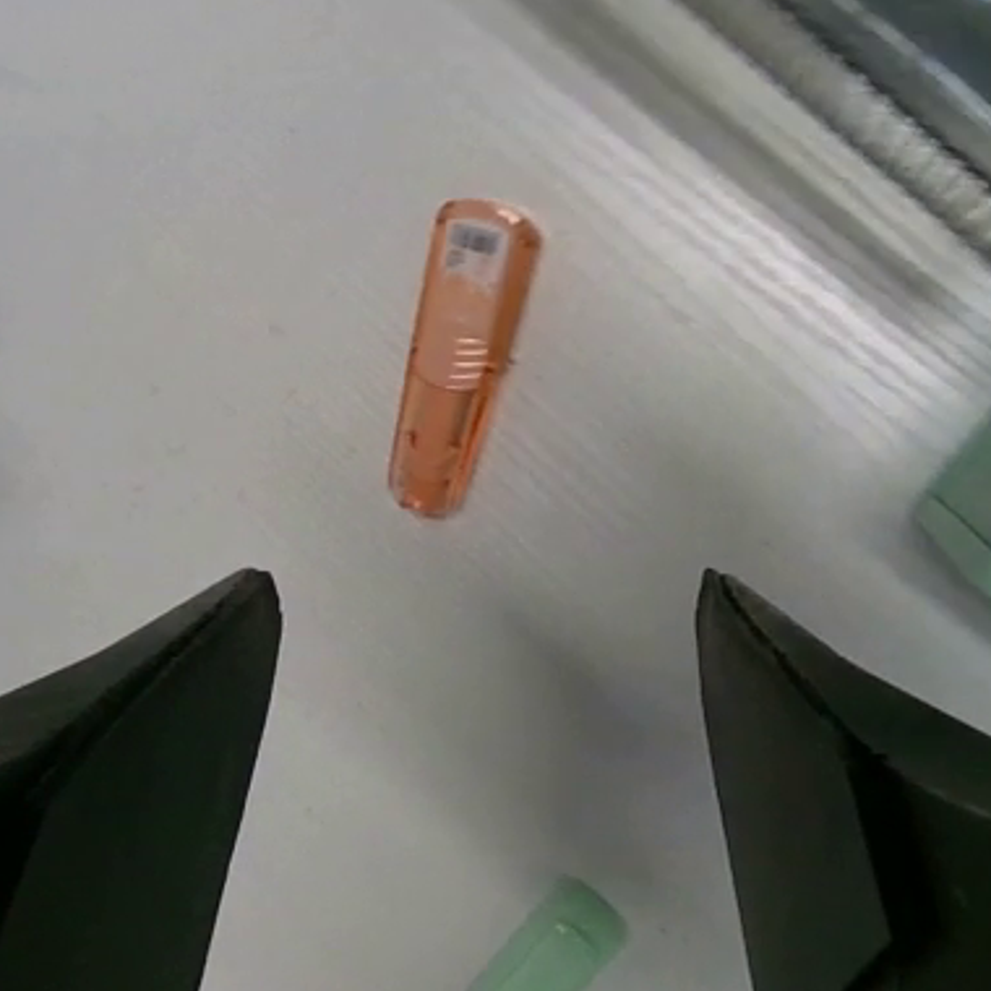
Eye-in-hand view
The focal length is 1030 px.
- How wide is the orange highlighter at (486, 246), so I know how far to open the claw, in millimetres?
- 25 mm
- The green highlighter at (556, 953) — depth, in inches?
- 11.1 in
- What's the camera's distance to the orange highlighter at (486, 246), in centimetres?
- 26.5 cm
